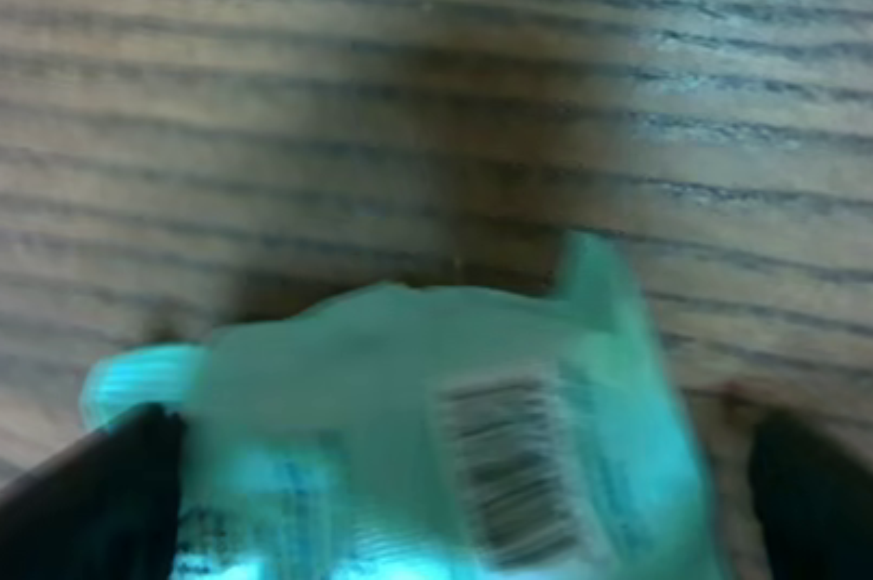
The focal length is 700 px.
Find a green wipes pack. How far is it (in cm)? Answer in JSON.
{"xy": [438, 438], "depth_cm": 8.4}
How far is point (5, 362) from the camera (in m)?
0.114
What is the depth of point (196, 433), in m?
0.091
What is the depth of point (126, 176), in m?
0.109
